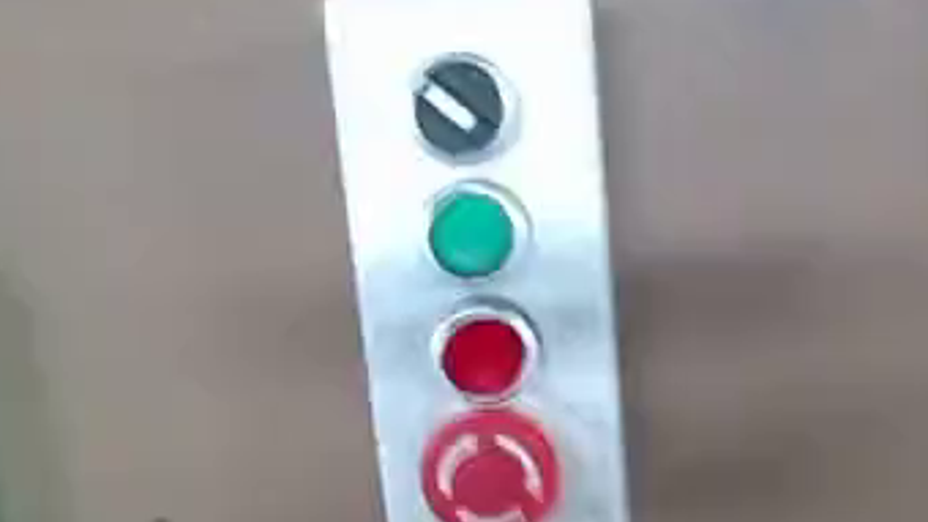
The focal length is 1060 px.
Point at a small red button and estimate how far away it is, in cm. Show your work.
Position in the image: (487, 359)
Endpoints: (443, 345), (525, 365)
Size in pixels = sqrt((525 - 443)**2 + (365 - 345)**2) = 84 px
Real size ~ 2.3 cm
Distance from the camera = focal length * real size / size in pixels = 1060 * 2.3 / 84 = 29.0 cm
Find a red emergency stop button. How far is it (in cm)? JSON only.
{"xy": [492, 476], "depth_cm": 29.0}
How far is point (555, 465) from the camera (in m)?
0.295
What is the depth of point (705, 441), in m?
0.376
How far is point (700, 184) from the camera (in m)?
0.354
